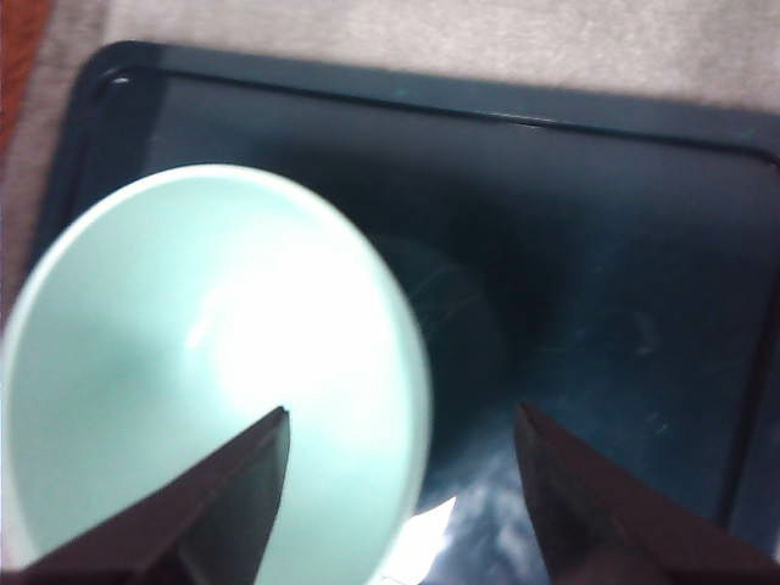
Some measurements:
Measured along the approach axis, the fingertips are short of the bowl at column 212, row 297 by 6.6cm.
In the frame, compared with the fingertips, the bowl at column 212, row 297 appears higher.
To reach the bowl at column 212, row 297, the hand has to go left.
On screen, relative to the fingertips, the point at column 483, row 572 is lower.
